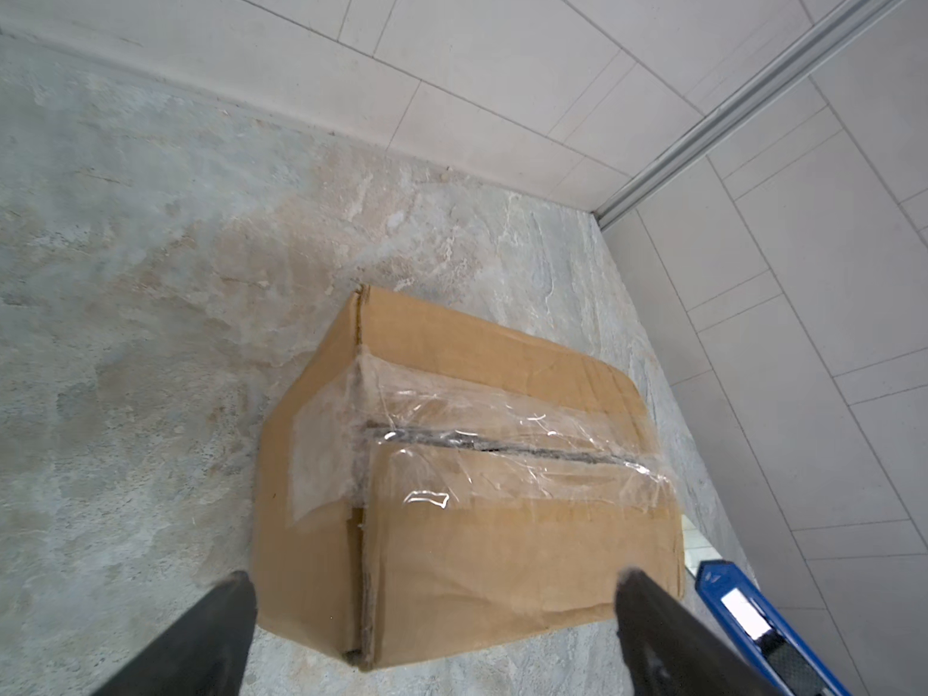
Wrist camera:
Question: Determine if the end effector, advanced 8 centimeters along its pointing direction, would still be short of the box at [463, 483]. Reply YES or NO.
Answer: NO

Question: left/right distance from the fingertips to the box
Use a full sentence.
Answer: The side offset from the fingertips to the box works out to 1.2 centimeters to the right.

